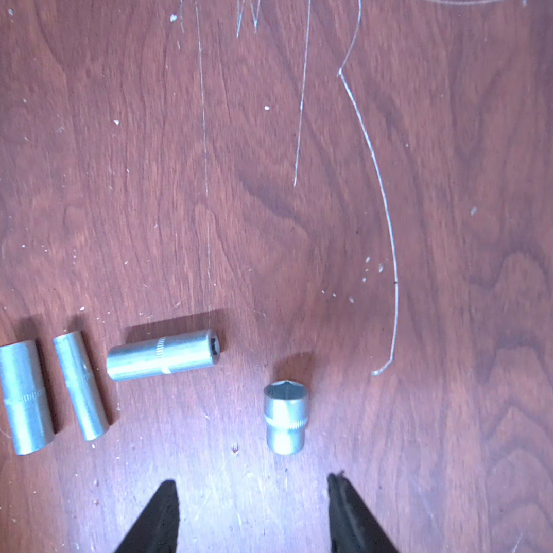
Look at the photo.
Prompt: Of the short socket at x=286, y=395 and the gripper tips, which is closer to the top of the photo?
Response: The short socket at x=286, y=395 is nearer the top of the photo than the gripper tips.

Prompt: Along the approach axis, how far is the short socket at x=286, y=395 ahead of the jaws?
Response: Still 43 mm.

